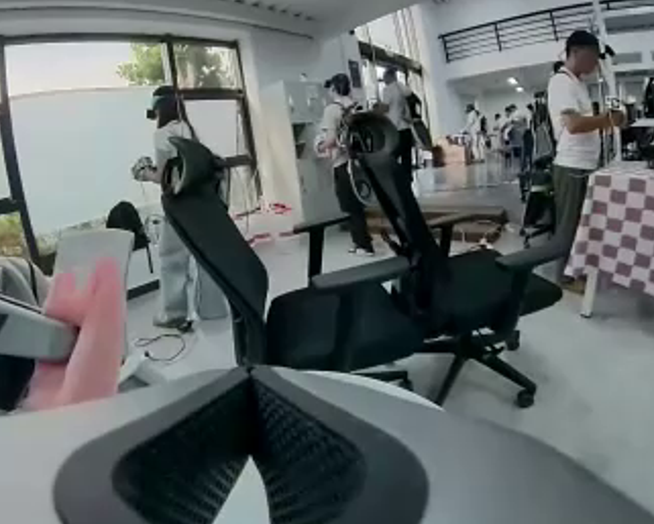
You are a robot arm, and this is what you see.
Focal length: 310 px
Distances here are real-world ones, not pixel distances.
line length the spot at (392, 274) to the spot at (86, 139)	2.9 metres
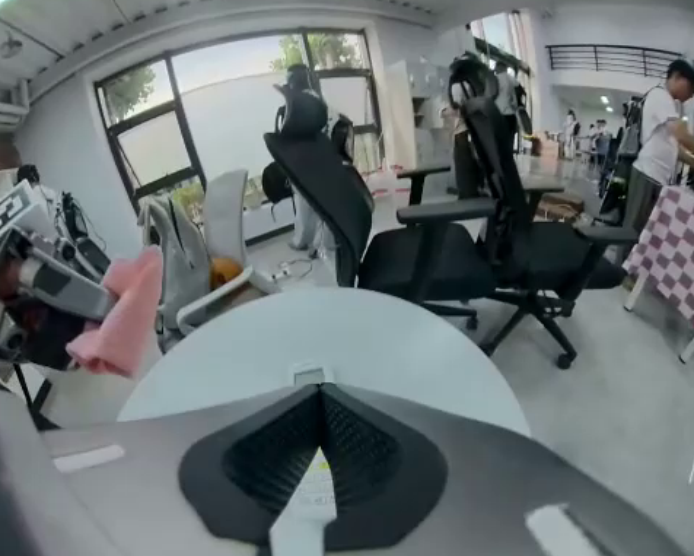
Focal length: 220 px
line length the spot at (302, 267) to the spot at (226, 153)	1.8 metres
